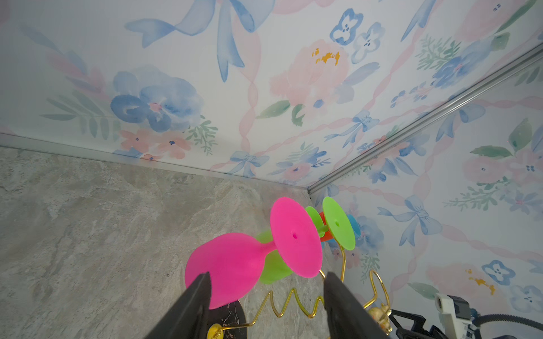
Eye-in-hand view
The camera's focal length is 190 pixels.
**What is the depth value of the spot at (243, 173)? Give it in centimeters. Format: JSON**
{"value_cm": 67.3}

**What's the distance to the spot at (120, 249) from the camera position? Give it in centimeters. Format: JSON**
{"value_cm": 33.4}

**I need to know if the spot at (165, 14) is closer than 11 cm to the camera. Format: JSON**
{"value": false}

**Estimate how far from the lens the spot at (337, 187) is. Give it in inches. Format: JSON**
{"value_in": 37.3}

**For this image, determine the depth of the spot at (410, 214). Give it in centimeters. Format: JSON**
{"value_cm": 74.0}

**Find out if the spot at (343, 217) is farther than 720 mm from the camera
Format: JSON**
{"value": false}

